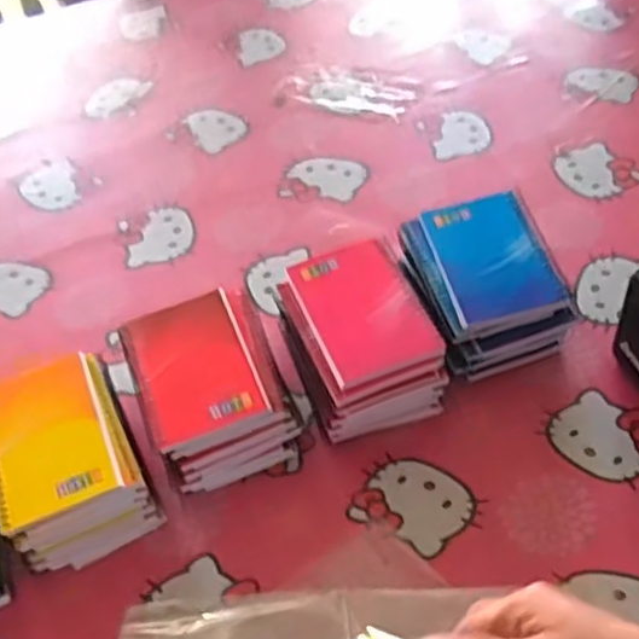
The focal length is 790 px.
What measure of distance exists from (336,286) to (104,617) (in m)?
0.293

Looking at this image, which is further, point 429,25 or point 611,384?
point 429,25

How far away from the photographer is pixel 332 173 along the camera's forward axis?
82.8 centimetres

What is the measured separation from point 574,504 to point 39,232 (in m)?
0.572

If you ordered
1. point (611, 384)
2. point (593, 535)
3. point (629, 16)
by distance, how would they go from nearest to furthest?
point (593, 535)
point (611, 384)
point (629, 16)

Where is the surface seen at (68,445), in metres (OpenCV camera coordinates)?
(-0.172, 0.090, 0.563)

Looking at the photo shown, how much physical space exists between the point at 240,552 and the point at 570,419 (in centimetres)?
26.5

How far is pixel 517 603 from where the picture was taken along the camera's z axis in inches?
14.27

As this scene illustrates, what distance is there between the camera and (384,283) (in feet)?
2.033

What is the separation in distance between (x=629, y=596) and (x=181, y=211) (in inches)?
21.56

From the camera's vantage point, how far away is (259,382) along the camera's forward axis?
1.909 ft

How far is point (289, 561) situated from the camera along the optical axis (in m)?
0.541

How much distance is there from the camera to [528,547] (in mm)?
519

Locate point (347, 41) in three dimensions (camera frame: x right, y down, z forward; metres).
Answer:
(0.039, -0.317, 1.001)

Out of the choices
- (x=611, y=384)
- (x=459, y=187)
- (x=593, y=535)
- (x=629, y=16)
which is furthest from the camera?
(x=629, y=16)

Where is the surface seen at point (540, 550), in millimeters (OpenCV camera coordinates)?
(153, 159, 516)

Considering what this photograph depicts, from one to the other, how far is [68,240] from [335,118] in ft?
0.991

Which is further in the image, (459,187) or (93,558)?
(459,187)

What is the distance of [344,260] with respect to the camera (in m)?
0.647

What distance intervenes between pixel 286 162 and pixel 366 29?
10.35 inches

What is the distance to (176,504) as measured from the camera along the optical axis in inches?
22.98

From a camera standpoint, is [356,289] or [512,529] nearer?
[512,529]

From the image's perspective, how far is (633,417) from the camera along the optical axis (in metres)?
0.579
